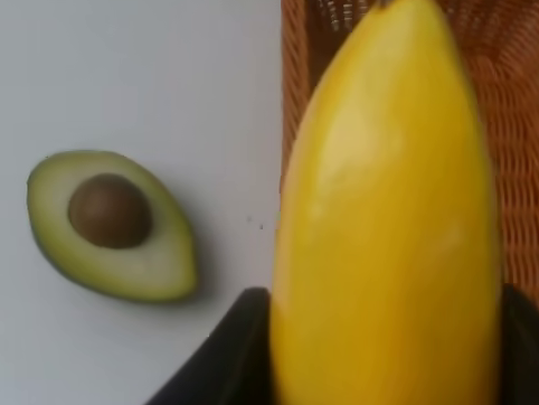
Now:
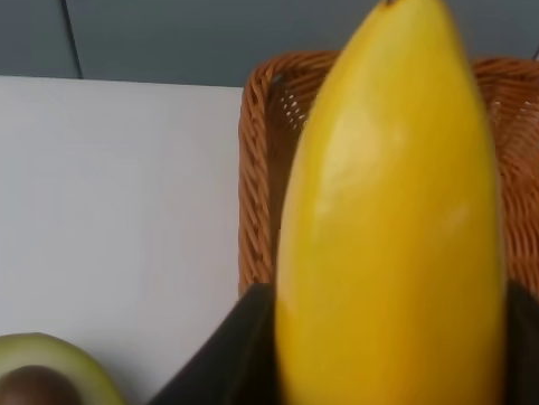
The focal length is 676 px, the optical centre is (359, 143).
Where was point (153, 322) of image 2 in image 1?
[199, 163]
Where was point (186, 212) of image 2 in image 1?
[225, 78]
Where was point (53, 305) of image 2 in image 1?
[114, 141]
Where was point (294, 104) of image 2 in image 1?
out of view
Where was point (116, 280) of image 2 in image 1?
[167, 127]
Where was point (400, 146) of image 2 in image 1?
moved
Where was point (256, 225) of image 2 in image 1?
[297, 78]
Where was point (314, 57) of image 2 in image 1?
out of view
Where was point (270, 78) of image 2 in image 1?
out of view
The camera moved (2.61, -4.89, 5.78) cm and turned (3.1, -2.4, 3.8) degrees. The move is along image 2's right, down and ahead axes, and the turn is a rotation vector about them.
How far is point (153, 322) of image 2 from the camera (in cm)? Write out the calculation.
In image 1: (199, 163)
Lens distortion: small
Corrected for the turn = (199, 163) rotated by (-3.1, 2.4, -3.8) degrees = (231, 209)
Shift in y = 209 - 322 = -113 px
Pixels from centre = 209 - 143 = 66 px
Depth = (focal length * move down - pixels from centre * move ahead) / shift = (676 * (-4.89) - 66 * 5.78) / (-113) = (-3305.64 - 381.48) / (-113) = -3687.12 / (-113) = 32.6 cm
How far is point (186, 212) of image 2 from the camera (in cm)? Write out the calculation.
In image 1: (225, 78)
Lens distortion: small
Corrected for the turn = (225, 78) rotated by (-3.1, 2.4, -3.8) degrees = (252, 123)
Shift in y = 123 - 212 = -89 px
Pixels from centre = 123 - 143 = -20 px
Depth = (focal length * move down - pixels from centre * move ahead) / shift = (676 * (-4.89) - (-20) * 5.78) / (-89) = (-3305.64 - (-115.6)) / (-89) = -3190.04 / (-89) = 35.8 cm
